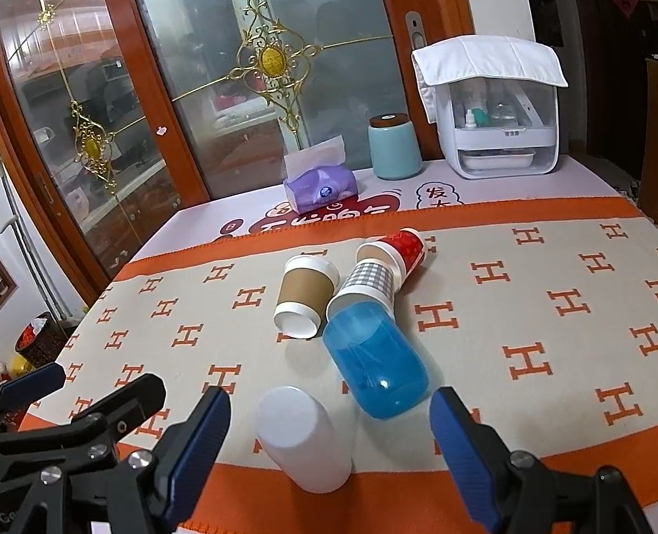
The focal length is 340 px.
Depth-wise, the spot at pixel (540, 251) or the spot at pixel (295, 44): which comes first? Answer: the spot at pixel (540, 251)
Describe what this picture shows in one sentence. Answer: A robot gripper reaches over a table with a cream and orange patterned cloth, where paper cups, a translucent blue container and a white plastic cup lie, with a tissue pack, a teal canister and a storage box behind them.
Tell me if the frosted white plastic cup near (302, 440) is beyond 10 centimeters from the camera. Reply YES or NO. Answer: YES
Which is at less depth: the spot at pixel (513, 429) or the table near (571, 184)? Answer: the spot at pixel (513, 429)
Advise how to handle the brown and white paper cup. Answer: Grip it gently around its sides so that the paper doesn't get crushed.
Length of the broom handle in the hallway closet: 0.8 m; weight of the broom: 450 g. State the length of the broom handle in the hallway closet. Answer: 0.8 m
